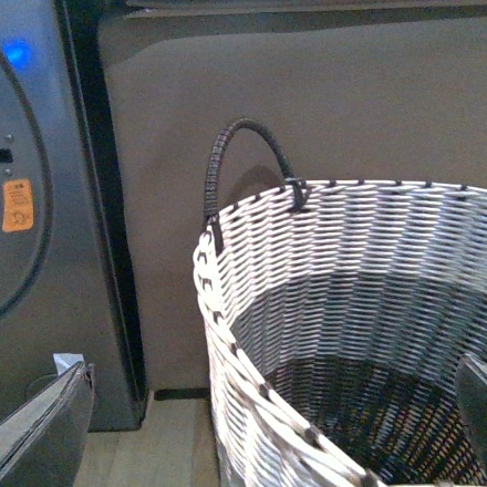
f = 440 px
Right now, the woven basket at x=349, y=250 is 0.34 metres from the gripper tips.
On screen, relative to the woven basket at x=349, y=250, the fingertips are lower.
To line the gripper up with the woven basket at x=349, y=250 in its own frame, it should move 0.11 metres to the right and 0.13 metres down.
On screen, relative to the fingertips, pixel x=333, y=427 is lower.
